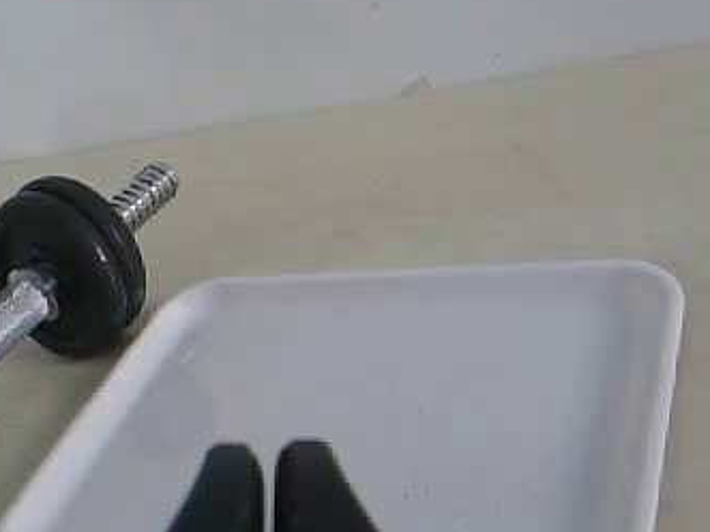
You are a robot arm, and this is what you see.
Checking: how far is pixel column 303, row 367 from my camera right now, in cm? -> Roughly 48.4 cm.
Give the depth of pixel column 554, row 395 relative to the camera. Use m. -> Roughly 0.420 m.
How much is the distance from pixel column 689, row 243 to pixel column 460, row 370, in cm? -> Roughly 11.9 cm.
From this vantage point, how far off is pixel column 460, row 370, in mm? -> Roughly 451 mm.
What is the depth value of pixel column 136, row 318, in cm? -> Roughly 53.8 cm.
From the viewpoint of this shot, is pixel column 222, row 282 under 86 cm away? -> Yes.
